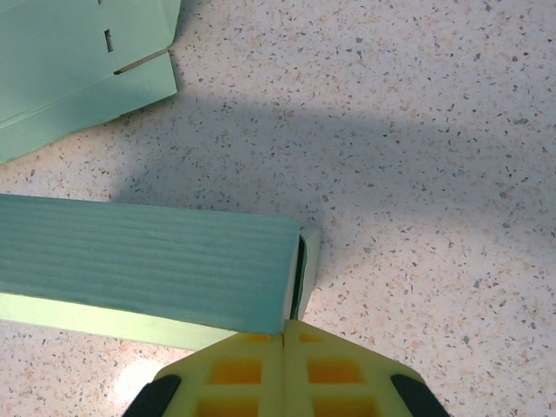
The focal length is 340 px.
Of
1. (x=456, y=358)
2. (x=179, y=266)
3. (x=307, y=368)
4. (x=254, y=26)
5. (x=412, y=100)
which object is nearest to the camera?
(x=307, y=368)

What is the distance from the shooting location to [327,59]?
22.2cm

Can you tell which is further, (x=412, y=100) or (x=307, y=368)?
(x=412, y=100)

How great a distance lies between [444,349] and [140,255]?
17.3 centimetres

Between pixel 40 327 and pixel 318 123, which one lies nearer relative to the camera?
pixel 318 123

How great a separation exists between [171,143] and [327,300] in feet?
0.49

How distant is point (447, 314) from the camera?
0.624 ft

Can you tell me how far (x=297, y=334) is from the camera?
81mm

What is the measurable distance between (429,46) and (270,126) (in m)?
0.11

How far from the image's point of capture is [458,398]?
0.605 feet

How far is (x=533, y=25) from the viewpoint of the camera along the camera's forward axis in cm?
19.9

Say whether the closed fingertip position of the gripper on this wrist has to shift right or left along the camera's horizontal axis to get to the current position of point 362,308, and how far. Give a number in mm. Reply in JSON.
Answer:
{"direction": "right", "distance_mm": 48}

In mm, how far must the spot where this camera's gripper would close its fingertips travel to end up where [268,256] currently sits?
23

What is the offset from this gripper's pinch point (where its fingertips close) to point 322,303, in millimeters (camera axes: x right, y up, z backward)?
(25, -20, -111)

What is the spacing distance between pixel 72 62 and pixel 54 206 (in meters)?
0.20

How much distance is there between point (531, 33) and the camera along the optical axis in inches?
7.84

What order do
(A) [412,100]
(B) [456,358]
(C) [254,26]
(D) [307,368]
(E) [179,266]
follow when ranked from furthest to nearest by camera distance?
(C) [254,26], (A) [412,100], (B) [456,358], (E) [179,266], (D) [307,368]

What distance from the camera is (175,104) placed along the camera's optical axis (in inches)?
9.44

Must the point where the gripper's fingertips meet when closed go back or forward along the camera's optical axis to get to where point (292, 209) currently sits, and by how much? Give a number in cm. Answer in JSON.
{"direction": "forward", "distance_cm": 12.2}

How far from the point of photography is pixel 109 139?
247 millimetres

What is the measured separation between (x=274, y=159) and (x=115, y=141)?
11.9cm

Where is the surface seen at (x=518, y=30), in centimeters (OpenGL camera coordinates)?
(14.2, 10.8, -20.1)

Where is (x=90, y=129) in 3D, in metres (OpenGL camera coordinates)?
(-0.140, 0.061, -0.251)

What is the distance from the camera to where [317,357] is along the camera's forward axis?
0.07 m

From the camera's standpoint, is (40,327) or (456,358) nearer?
(456,358)

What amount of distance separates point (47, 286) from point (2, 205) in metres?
0.05

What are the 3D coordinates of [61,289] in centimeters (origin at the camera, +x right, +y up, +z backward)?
(-5.8, -2.1, -8.9)
